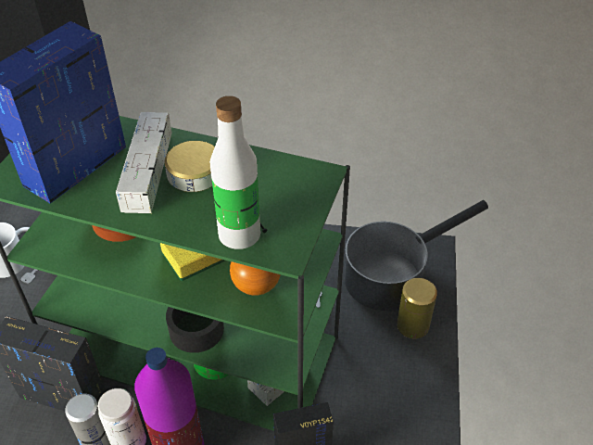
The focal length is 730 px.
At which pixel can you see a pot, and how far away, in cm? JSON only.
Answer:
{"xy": [391, 258], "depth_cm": 162.0}

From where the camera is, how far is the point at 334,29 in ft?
12.38

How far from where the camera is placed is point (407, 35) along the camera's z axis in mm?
3732

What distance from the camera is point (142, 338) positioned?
128.9cm

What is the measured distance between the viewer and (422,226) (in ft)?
9.29

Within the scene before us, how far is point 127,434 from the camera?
1.25 meters

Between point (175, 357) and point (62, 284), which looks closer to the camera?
point (175, 357)

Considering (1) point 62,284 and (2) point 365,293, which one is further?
(2) point 365,293

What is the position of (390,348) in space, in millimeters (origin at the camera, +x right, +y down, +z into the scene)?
(189, 252, 1466)

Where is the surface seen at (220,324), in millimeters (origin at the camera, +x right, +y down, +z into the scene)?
(-131, 178, 1268)

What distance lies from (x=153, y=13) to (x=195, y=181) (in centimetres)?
305.3

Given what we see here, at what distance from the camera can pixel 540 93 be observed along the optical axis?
134.03 inches

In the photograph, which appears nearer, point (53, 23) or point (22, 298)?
point (22, 298)

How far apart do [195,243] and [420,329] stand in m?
0.60

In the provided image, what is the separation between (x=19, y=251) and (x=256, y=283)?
41.9 centimetres

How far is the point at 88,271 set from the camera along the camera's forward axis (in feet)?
3.92

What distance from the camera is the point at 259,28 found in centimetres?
378.0

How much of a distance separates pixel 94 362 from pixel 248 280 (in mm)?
383
